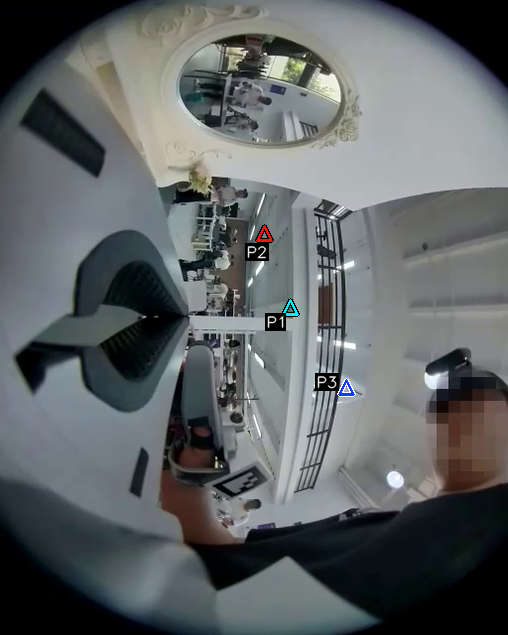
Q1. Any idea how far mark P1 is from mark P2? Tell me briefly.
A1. ~287 cm

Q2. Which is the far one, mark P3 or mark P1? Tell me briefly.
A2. I'd go with mark P3.

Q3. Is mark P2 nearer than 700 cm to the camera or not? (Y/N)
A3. Y

